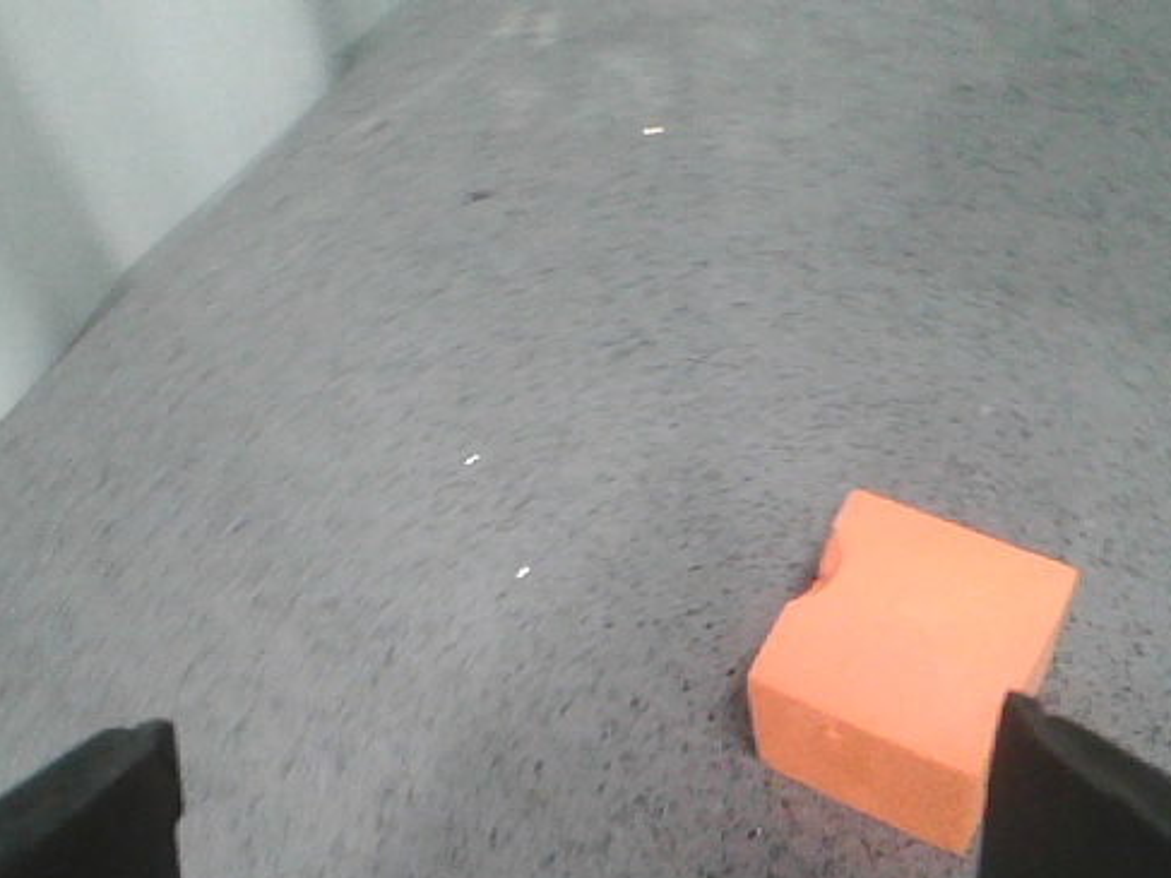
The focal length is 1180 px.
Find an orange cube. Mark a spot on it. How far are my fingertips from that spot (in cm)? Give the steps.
Where the fingertips would meet: pixel (569, 866), depth ~ 11.6 cm
Orange cube: pixel (886, 672), depth ~ 28.5 cm
Ahead = object depth - fingertip depth = 28.5 - 11.6 = 16.9 cm
Right of the fingertips ~ 7.5 cm
Down from the fingertips ~ 0.1 cm
Distance = sqrt(ahead**2 + right**2 + down**2) = sqrt(16.9**2 + 7.5**2 + 0.1**2) = 18.5 cm
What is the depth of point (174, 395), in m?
0.448
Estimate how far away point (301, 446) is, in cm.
42.6
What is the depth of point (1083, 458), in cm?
37.9
